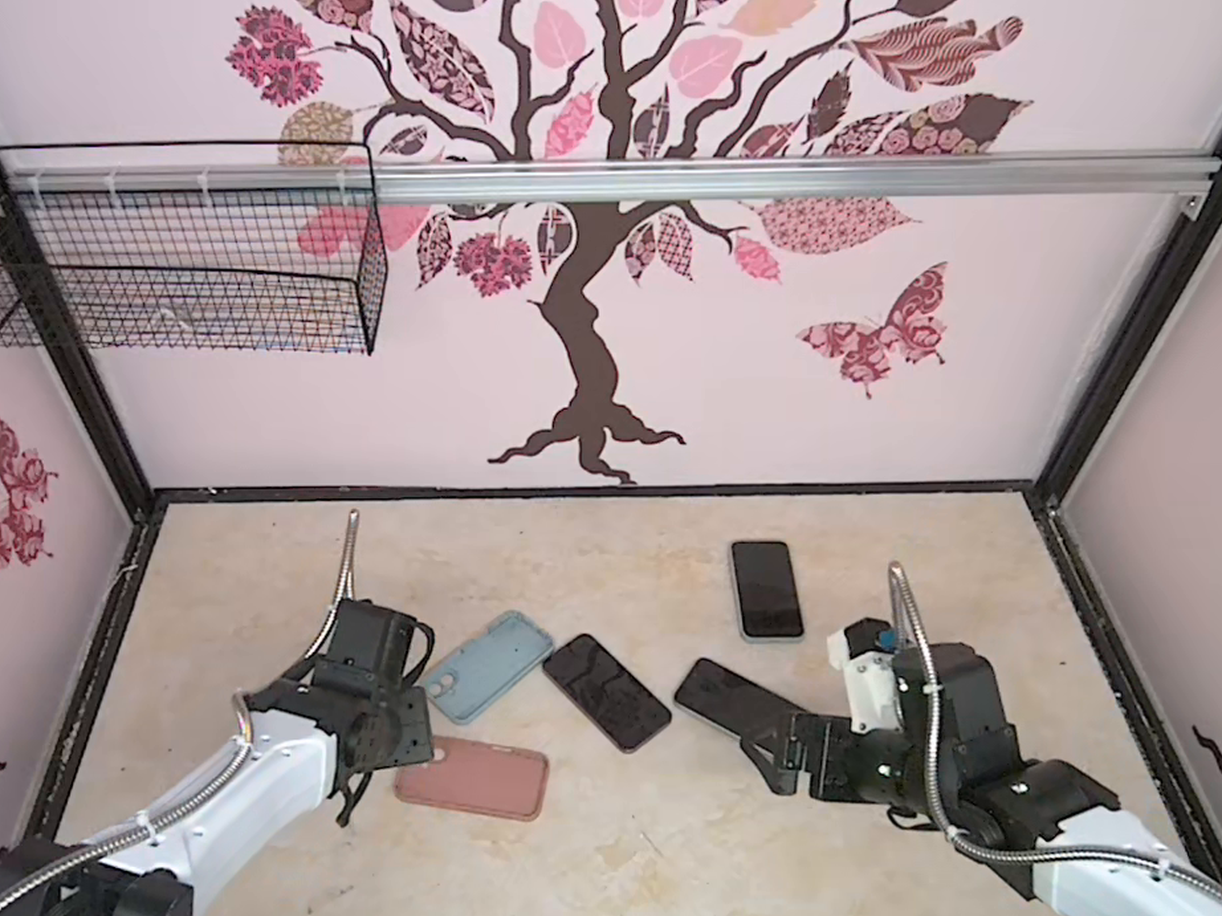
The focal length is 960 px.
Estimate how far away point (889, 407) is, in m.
1.200
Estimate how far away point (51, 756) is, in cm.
104.9
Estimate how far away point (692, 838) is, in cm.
94.1
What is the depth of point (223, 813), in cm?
53.0
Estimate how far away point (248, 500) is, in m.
1.245
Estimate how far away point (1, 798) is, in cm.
96.9
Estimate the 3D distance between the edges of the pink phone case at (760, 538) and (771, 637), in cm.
13.7
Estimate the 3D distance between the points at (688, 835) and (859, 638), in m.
0.286
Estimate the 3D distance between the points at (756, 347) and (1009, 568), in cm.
40.5
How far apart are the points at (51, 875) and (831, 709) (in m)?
0.796
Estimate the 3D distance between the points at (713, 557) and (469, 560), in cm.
29.7
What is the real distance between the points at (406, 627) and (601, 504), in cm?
54.5
